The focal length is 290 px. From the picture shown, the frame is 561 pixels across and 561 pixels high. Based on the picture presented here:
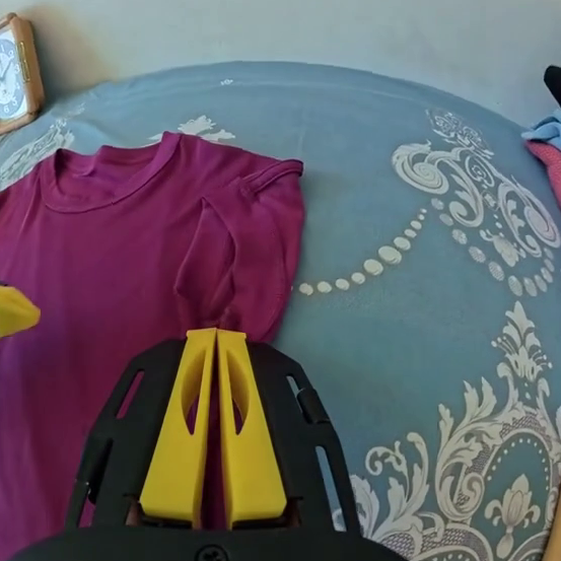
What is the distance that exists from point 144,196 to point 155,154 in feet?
0.228

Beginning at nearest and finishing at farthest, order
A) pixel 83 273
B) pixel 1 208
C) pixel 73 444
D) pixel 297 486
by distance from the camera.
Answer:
pixel 297 486 < pixel 73 444 < pixel 83 273 < pixel 1 208

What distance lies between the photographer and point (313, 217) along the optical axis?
0.281 metres

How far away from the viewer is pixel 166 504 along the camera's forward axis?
0.047 metres

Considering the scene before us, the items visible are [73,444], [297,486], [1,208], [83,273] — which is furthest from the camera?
[1,208]

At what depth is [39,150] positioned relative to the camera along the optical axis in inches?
17.56

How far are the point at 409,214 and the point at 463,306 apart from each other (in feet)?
0.350

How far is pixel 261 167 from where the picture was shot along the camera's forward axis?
1.016 ft

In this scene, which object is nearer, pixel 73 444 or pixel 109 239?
pixel 73 444

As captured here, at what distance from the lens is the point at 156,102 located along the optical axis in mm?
457

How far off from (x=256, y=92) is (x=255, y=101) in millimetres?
39

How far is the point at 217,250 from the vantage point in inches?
9.94

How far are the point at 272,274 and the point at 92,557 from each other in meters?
0.219

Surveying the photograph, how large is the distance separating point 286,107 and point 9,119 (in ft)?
2.769

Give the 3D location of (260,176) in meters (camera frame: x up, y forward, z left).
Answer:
(0.108, 0.292, 0.017)

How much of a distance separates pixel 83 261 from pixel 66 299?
47 millimetres

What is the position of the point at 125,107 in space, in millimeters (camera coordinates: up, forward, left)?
(364, 468, 276)

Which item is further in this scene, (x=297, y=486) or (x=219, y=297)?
(x=219, y=297)

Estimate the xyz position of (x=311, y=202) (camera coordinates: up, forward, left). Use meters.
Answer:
(0.079, 0.294, -0.034)

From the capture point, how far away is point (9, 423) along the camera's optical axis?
153mm

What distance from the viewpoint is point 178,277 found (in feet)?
0.769

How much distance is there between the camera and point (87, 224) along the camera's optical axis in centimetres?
28.1

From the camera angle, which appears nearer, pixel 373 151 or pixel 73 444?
pixel 73 444
